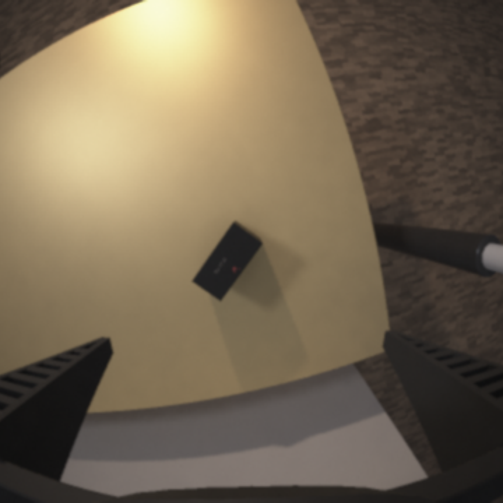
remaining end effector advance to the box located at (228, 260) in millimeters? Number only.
295
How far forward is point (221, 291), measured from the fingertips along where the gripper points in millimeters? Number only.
290
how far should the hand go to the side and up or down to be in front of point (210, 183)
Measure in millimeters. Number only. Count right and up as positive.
-56, +49
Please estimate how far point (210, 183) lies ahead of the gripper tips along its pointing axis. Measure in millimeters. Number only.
398
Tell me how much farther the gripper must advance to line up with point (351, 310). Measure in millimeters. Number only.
371
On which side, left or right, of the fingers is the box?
left
